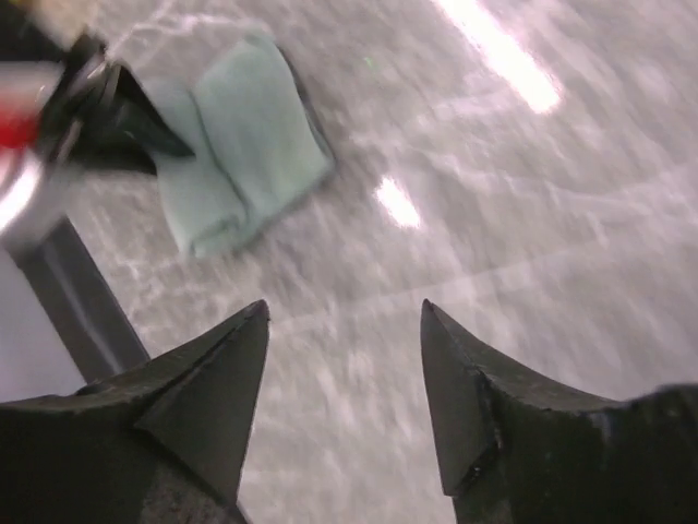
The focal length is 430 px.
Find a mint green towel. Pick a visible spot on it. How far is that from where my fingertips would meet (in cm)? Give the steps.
Where the fingertips would meet: at (342, 313), depth ≈ 14.9 cm
Mint green towel: at (263, 155), depth ≈ 32.5 cm
Ahead = object depth - fingertip depth = 32.5 - 14.9 = 17.6 cm
Right of the fingertips ≈ -6.6 cm
Down from the fingertips ≈ -9.7 cm
Distance = √(ahead² + right² + down²) = √(17.6² + (-6.6)² + (-9.7)²) = 21.2 cm
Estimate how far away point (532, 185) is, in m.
0.240
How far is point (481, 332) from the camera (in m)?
0.267
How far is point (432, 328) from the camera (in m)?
0.125
